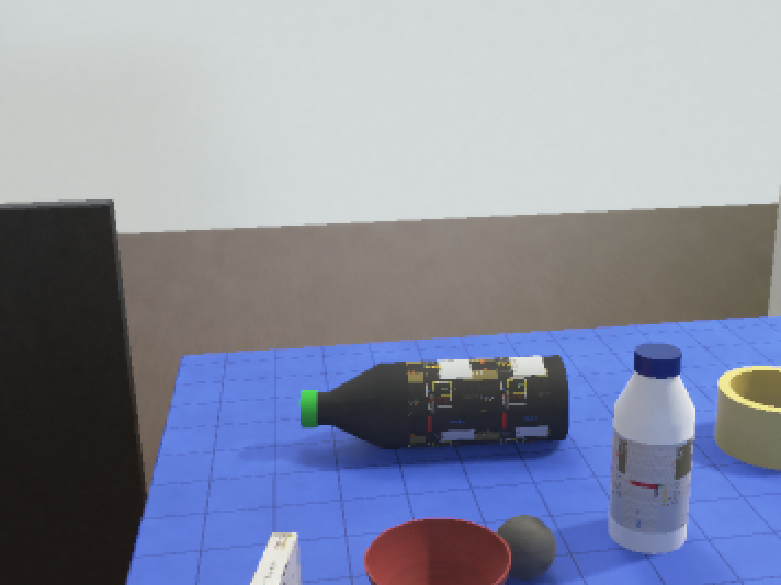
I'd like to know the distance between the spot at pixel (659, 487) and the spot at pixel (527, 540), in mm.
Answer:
96 millimeters
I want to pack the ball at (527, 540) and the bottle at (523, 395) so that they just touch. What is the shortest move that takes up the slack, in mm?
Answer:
136 millimeters
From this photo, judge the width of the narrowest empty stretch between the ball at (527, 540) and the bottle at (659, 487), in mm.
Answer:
54 millimeters
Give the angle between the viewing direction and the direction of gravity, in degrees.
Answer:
72°
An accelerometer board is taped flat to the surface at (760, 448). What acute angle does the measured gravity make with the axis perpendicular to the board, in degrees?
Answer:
90°
